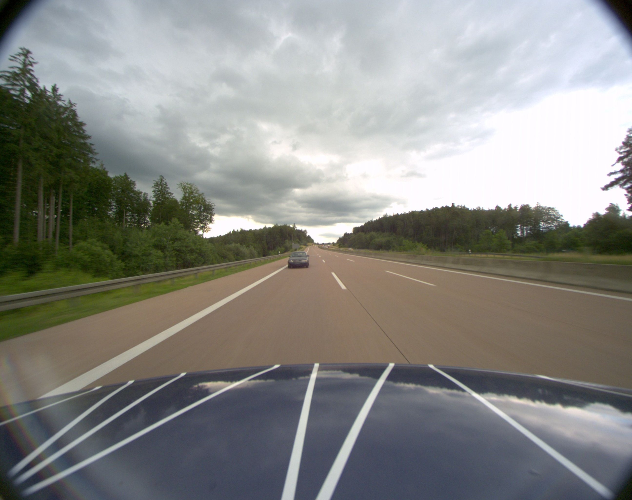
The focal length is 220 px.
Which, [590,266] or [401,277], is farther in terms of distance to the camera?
[401,277]

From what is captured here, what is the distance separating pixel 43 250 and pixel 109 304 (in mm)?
41767

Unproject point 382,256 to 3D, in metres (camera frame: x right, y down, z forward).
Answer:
(9.19, 0.53, 31.03)

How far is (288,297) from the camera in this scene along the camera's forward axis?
7.77 meters

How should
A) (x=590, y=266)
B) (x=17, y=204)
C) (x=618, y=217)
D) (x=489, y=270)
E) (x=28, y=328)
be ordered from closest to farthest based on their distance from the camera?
1. (x=28, y=328)
2. (x=590, y=266)
3. (x=489, y=270)
4. (x=17, y=204)
5. (x=618, y=217)

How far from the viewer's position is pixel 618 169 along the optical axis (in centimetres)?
5612

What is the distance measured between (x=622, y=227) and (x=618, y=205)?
472cm

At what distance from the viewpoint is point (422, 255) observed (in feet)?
66.2

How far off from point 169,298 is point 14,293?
16.0ft

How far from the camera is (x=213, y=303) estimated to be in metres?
7.26

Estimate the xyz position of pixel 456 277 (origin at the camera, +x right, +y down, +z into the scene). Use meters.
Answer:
(7.40, 1.30, 11.77)

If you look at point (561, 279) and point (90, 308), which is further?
point (561, 279)

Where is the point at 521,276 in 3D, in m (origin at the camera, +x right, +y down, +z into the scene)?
(9.18, 1.08, 9.98)

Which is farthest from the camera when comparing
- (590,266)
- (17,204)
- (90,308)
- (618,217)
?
(618,217)

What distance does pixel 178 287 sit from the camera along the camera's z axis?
397 inches

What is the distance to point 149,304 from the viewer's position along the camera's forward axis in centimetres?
734

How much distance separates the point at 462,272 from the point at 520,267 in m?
3.80

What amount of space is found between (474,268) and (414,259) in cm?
808

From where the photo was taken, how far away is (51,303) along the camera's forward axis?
5268 mm

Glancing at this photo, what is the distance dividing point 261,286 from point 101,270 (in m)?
41.7

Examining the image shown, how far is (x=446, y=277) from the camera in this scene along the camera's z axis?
1166cm

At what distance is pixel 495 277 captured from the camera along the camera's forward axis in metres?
11.2

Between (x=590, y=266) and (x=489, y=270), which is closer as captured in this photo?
(x=590, y=266)
